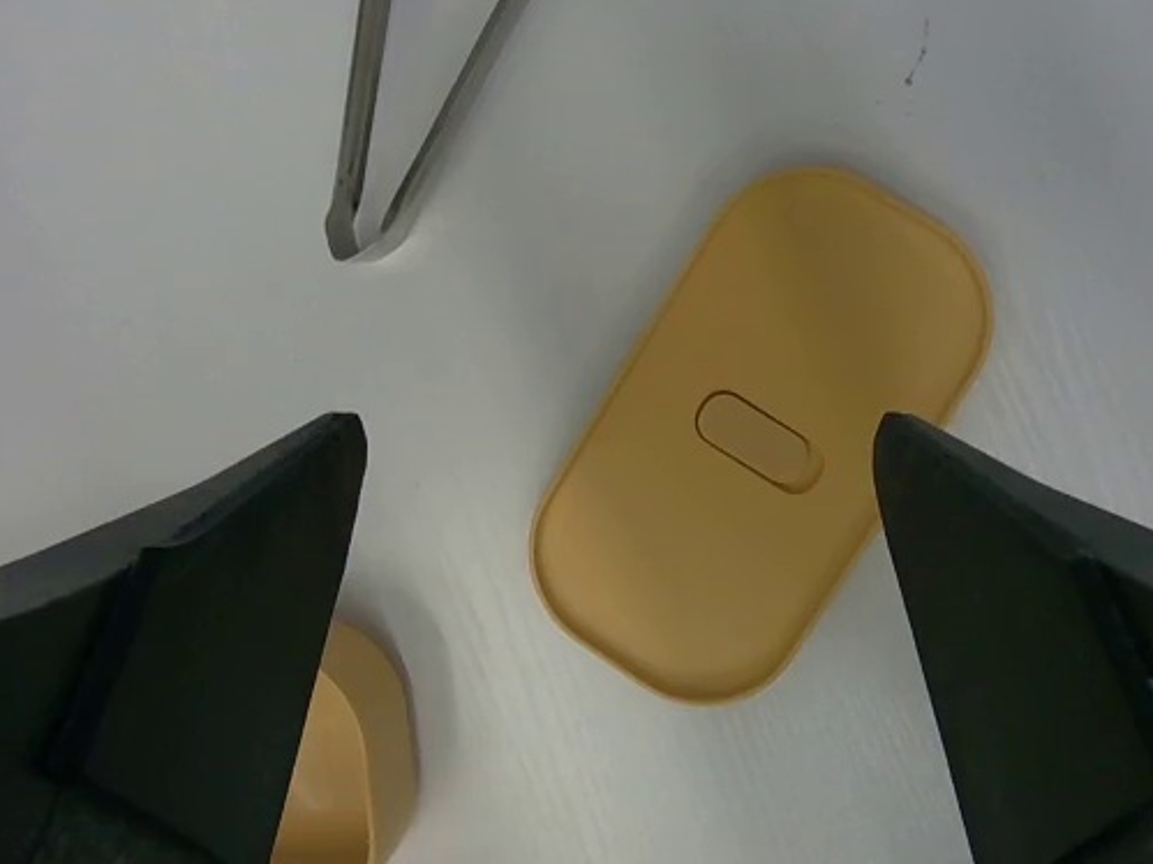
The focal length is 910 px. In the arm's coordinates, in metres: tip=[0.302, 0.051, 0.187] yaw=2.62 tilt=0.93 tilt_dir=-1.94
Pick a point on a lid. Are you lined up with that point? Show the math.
Lid: at (802, 336)
Spot straight below the gripper: (722, 396)
Gap right in the image ~ 0.027 m
Gap up in the image ~ 0.020 m
Image right, in the arm's axes = (cos(yaw), sin(yaw)) = (cos(2.62), sin(2.62)) = (-0.867, 0.498)
Image up, in the arm's axes = (-sin(yaw), cos(yaw)) = (-0.498, -0.867)
Move = gap right * image right + gap up * image up = 0.027 * (-0.867, 0.498) + 0.020 * (-0.498, -0.867) = (-0.033, -0.004) m
New position = tip + move = (0.302, 0.051) + (-0.033, -0.004) = (0.269, 0.047) m
Distance to move = sqrt((-0.033)**2 + (-0.004)**2) = 0.033 m
Lined up (within 0.02 m)? 0.033 >= 0.02, so no
